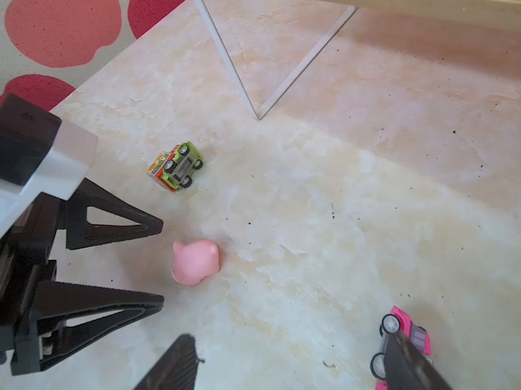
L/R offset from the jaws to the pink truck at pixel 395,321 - 7 centimeters right.
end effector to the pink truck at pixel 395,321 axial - 8 centimeters.
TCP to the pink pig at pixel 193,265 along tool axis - 14 centimeters.
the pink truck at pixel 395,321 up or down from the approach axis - Down.
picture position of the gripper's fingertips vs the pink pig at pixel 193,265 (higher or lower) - Lower.
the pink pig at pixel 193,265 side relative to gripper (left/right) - Left.
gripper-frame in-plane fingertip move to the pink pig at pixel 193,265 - 8 centimeters left; 9 centimeters down.
